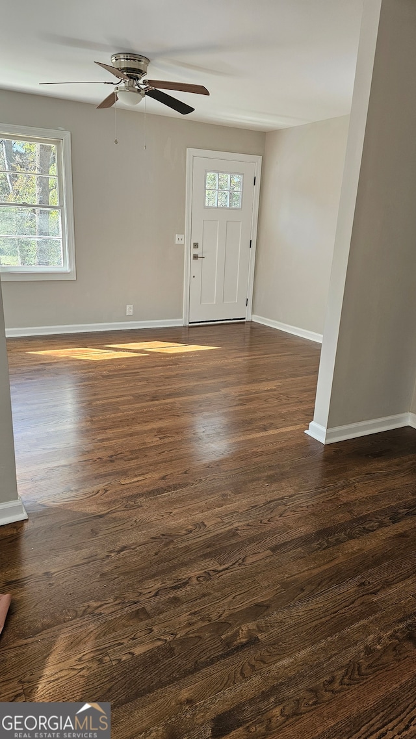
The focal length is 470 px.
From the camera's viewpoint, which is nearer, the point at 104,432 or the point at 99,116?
the point at 104,432

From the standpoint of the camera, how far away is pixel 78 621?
1.68 metres

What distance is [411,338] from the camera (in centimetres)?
341

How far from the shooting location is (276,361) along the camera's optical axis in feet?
16.5

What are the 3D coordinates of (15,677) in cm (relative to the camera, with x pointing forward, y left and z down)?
(146, 60, 95)

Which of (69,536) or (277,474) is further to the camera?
(277,474)

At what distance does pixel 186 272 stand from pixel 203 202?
3.12 feet

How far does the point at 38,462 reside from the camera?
2.78 meters

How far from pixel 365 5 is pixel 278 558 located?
293 cm

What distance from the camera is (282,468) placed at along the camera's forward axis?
282cm

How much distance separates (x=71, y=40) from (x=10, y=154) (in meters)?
2.04

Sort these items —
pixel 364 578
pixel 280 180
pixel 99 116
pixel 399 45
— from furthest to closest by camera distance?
pixel 280 180
pixel 99 116
pixel 399 45
pixel 364 578

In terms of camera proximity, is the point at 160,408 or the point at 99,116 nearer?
the point at 160,408

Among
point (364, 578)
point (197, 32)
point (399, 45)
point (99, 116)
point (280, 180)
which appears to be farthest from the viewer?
point (280, 180)

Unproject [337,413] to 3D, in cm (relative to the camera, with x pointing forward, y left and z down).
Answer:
(321, -88, 30)

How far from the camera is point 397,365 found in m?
3.39

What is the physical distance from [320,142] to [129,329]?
3284 mm

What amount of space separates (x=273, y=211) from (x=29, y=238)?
3254 mm

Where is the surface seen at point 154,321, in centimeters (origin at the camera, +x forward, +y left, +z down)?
(638, 73, -65)

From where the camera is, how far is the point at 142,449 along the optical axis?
2979 millimetres

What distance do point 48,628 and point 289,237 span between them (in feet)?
18.3

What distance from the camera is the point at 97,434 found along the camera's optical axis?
3158 millimetres

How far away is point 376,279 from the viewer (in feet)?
9.95
